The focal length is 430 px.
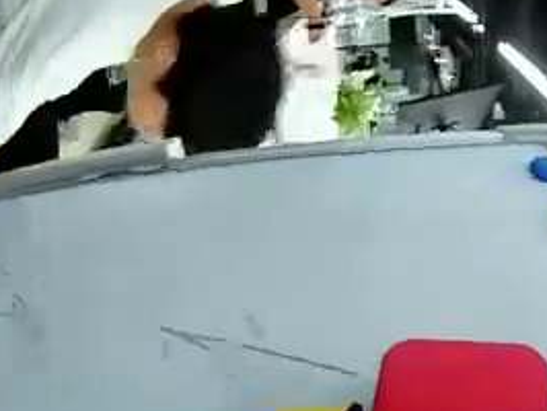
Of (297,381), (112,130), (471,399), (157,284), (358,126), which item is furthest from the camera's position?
(358,126)

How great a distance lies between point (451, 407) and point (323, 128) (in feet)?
8.691

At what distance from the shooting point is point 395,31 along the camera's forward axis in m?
4.556

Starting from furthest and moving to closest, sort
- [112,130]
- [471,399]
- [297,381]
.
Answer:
[112,130] → [297,381] → [471,399]

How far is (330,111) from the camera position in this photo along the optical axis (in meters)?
2.882

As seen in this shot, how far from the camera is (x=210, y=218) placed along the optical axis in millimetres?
242

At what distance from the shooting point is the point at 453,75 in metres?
4.715

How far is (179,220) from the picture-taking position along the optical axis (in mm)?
249

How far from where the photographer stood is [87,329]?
188 millimetres

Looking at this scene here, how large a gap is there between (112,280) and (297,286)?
4.06 inches

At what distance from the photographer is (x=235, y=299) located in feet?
0.600

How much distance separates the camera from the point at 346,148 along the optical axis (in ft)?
0.908

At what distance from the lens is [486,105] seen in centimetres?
149.9

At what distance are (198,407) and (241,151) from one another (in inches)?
7.74

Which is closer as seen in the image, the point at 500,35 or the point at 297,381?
the point at 297,381

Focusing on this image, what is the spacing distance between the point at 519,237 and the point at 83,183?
12.45 inches

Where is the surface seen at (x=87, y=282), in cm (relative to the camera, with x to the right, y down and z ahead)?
(-10.5, 3.9, 22.0)

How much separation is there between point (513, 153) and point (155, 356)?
226 mm

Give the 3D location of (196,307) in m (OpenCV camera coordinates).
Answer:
(-0.035, 0.042, 0.185)

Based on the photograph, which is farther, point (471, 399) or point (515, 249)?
point (515, 249)

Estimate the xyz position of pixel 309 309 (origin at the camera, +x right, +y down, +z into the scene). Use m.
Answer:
(0.013, 0.040, 0.168)

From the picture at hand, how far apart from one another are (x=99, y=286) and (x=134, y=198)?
0.287 feet

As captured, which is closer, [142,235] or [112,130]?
[142,235]
